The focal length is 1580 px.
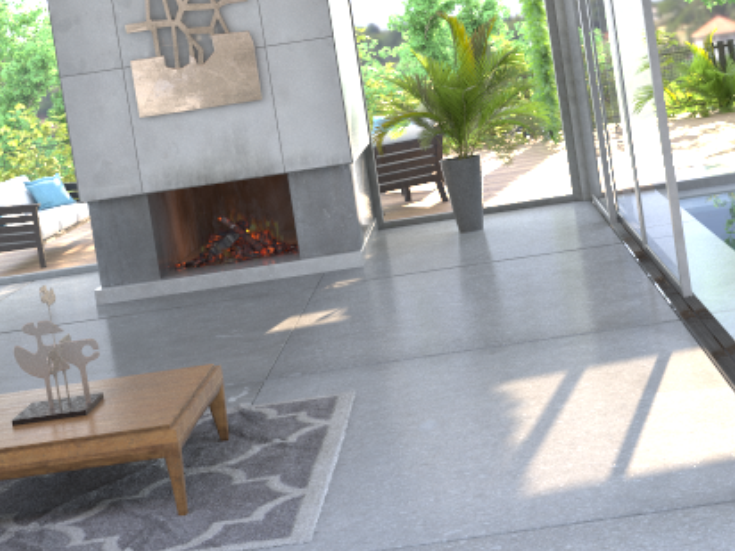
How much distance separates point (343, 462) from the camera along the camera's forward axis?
6.40 meters

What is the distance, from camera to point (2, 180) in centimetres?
1399

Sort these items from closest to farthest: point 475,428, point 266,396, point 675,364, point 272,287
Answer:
point 475,428 → point 675,364 → point 266,396 → point 272,287

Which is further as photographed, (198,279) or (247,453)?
(198,279)

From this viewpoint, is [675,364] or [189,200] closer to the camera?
[675,364]

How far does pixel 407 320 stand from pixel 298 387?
1.51 metres

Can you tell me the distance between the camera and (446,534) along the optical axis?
531 centimetres

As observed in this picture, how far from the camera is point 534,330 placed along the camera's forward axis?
8387mm

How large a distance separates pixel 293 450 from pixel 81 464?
3.36 feet

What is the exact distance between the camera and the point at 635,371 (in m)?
7.12

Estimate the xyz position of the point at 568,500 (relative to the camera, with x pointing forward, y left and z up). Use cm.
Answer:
(545, -68, -76)

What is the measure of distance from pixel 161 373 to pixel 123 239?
5128 mm

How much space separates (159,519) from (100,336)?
15.2 feet

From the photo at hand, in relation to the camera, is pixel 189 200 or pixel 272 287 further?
pixel 189 200

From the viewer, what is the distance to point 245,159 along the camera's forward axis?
11676mm

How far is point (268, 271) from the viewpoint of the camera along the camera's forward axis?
11789mm

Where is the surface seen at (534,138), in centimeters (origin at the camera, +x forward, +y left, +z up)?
(1366, -145, 119)

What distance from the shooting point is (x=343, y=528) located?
5.55 meters

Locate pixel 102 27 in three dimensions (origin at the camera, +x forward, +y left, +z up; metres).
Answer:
(11.58, 1.95, 1.82)

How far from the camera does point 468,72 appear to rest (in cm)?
1238

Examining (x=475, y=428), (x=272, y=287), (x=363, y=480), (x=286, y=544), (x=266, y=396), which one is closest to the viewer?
(x=286, y=544)

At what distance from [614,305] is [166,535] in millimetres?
3681

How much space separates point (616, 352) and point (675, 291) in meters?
1.37
